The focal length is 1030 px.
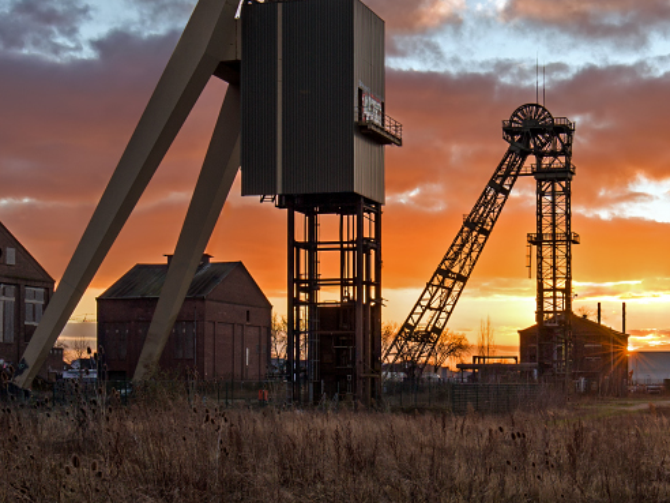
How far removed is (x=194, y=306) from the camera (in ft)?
227

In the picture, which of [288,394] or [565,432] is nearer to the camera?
[565,432]

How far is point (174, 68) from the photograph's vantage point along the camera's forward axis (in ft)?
111

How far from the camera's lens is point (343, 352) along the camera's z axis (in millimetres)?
35188

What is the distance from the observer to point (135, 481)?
9.70 m

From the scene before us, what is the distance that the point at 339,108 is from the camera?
33324 millimetres

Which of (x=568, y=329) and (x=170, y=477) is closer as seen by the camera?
(x=170, y=477)

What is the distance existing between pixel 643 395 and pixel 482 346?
771 inches

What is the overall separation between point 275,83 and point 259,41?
1.49m

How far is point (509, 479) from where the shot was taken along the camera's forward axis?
11.6 meters

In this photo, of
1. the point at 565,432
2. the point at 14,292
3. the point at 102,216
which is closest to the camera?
the point at 565,432

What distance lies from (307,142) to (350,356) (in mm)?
7197

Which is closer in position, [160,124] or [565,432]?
[565,432]

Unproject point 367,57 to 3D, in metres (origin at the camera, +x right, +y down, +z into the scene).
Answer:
(1.09, -6.31, 34.02)

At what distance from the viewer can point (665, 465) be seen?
1343 cm

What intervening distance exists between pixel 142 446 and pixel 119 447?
0.27 metres

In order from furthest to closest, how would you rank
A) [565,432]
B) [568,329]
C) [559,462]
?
[568,329]
[565,432]
[559,462]

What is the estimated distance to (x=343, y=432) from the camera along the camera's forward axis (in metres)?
13.8

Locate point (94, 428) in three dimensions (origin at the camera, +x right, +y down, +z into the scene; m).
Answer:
(-2.33, 1.77, 11.21)

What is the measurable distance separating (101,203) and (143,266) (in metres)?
41.2

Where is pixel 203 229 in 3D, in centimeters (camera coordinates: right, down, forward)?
(-426, -77, 3667)

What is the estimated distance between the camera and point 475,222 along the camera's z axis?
5223 centimetres

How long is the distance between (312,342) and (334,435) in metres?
22.6
